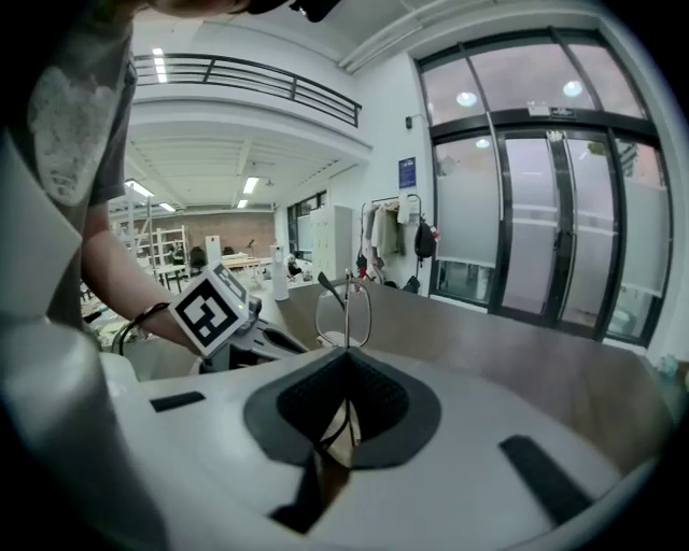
> How far away does the spot at pixel <299, 184> sit from the point where this was shot (meters)? A rough figure will do.
4.5 m.
> Work out how far the spot at pixel <280, 237> is from the camera's viewpoint. (Unit: meters) A rough figure will do.
5.8 m.
> The spot at pixel <234, 337> or the spot at pixel <196, 308>, which one's closer?
The spot at pixel <196, 308>.
> Between the spot at pixel <427, 272> and the spot at pixel <196, 308>, what's the distance (meters)? A rough figure will do.
2.5 m.
> The spot at pixel <301, 170> is how far from the camera (meters)? A rough figure will do.
3.5 m.
